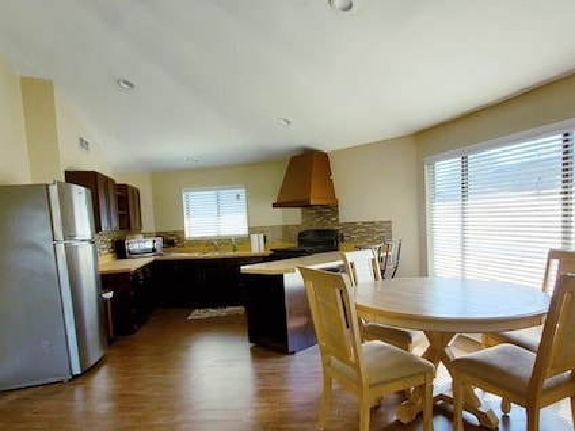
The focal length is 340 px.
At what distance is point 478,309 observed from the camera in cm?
155

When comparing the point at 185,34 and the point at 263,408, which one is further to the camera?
the point at 185,34

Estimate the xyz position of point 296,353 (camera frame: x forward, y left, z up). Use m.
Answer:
(3.09, -0.11, -1.30)

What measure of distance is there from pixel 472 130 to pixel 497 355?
2.31 metres

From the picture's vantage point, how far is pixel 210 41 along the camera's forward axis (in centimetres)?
304

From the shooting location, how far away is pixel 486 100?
2.85 meters

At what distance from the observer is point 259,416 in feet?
6.84

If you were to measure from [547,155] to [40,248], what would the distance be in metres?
4.08

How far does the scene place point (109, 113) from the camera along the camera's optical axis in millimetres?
4439

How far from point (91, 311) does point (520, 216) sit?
12.8 ft

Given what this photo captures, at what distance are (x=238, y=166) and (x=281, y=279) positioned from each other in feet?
10.5

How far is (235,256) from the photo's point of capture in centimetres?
510

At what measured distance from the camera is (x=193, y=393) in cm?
249

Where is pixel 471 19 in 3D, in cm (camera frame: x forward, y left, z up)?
(211, -118, 123)

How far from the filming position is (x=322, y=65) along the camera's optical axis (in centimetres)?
301

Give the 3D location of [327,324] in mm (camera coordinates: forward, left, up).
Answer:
(1744, -227, -587)

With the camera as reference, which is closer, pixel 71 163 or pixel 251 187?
pixel 71 163

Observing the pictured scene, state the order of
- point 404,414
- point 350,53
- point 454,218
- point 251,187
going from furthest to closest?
point 251,187 > point 454,218 > point 350,53 > point 404,414

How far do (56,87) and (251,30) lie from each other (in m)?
2.50

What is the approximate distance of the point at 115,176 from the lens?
5736mm

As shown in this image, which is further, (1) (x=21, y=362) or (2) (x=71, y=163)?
(2) (x=71, y=163)

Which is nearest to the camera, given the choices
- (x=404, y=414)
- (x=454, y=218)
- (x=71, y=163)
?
(x=404, y=414)

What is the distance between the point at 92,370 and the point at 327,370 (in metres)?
2.34
